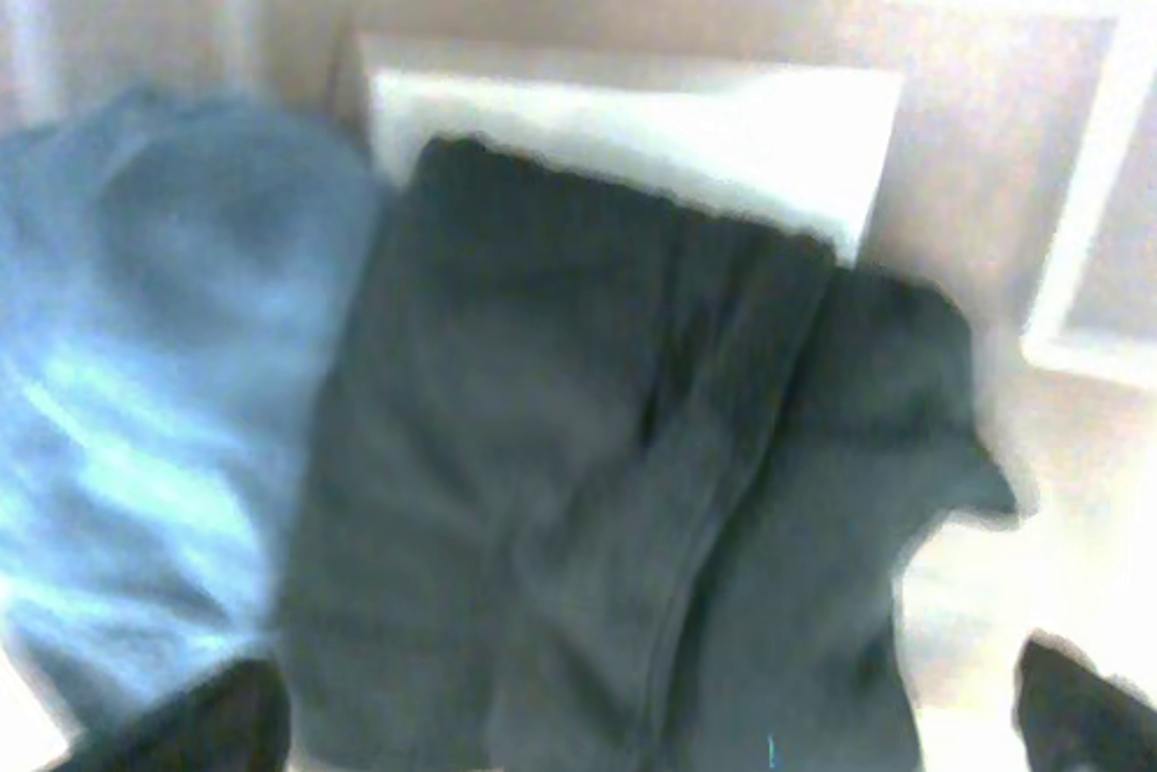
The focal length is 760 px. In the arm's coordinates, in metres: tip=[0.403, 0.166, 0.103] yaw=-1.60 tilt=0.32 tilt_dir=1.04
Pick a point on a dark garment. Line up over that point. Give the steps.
Dark garment: at (649, 451)
Spot straight below the gripper: (709, 499)
Error right in the image: about -0.013 m
Error up in the image: about 0.009 m
Image right, in the arm's axes = (cos(yaw), sin(yaw)) = (cos(-1.60), sin(-1.60)) = (-0.029, -1.000)
Image up, in the arm's axes = (-sin(yaw), cos(yaw)) = (1.000, -0.029)
Move = error right * image right + error up * image up = -0.013 * (-0.029, -1.000) + 0.009 * (1.000, -0.029) = (0.009, 0.013) m
New position = tip + move = (0.403, 0.166) + (0.009, 0.013) = (0.412, 0.179) m
Distance to move = sqrt(0.009^2 + 0.013^2) = 0.016 m
Already lined up (within 0.02 m)? 0.016 < 0.02, so yes
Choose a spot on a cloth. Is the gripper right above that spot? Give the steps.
Cloth: at (166, 229)
Spot straight below the gripper: (709, 499)
Error right in the image: about -0.122 m
Error up in the image: about 0.053 m
Image right, in the arm's axes = (cos(yaw), sin(yaw)) = (cos(-1.60), sin(-1.60)) = (-0.029, -1.000)
Image up, in the arm's axes = (-sin(yaw), cos(yaw)) = (1.000, -0.029)
Move = error right * image right + error up * image up = -0.122 * (-0.029, -1.000) + 0.053 * (1.000, -0.029) = (0.057, 0.120) m
New position = tip + move = (0.403, 0.166) + (0.057, 0.120) = (0.460, 0.286) m
Distance to move = sqrt(0.057^2 + 0.120^2) = 0.133 m
Lined up (within 0.02 m)? 0.133 >= 0.02, so no
